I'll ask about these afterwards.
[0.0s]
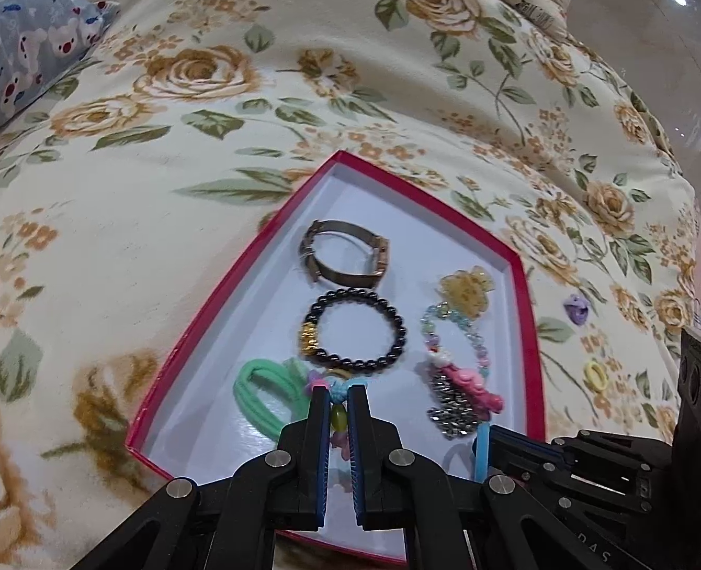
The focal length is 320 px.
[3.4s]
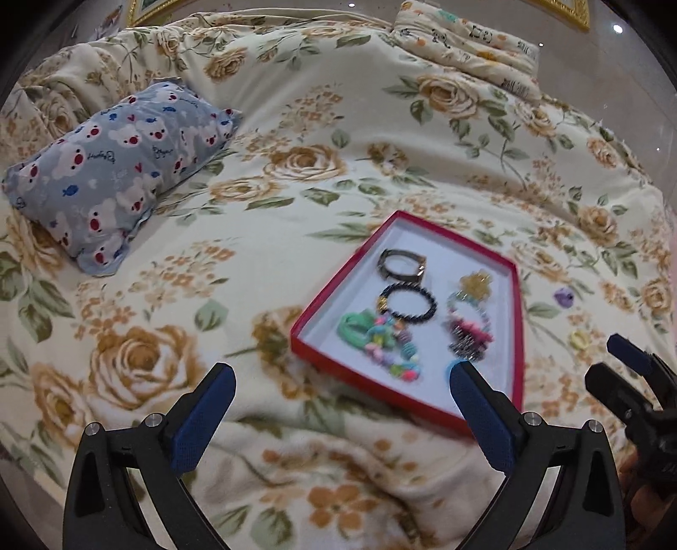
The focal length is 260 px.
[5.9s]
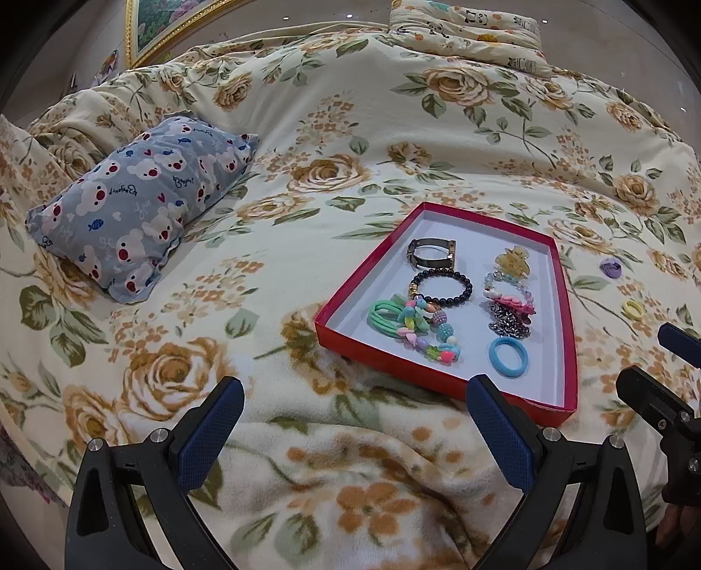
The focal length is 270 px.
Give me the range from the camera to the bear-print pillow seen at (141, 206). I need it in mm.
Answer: 348 millimetres
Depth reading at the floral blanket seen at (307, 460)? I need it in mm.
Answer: 155 millimetres
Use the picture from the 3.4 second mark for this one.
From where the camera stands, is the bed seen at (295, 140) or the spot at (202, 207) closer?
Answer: the spot at (202, 207)
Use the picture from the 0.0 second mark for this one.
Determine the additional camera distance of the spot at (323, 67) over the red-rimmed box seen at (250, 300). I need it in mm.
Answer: 231 millimetres
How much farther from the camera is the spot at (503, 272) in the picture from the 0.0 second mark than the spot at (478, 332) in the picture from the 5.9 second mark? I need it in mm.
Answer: 88 millimetres
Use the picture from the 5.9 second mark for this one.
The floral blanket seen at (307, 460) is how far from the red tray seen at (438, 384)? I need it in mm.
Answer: 104 millimetres
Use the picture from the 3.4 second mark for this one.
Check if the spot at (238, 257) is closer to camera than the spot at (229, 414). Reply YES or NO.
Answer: NO
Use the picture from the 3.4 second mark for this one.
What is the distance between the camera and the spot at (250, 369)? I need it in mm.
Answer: 222 millimetres
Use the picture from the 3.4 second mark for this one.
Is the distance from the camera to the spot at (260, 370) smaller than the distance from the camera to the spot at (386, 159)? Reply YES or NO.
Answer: YES
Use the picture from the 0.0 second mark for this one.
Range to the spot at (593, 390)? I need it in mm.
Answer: 254 millimetres
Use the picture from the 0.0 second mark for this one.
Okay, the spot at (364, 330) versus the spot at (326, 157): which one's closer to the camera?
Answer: the spot at (364, 330)
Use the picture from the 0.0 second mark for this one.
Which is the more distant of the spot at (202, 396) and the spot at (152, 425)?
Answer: the spot at (202, 396)
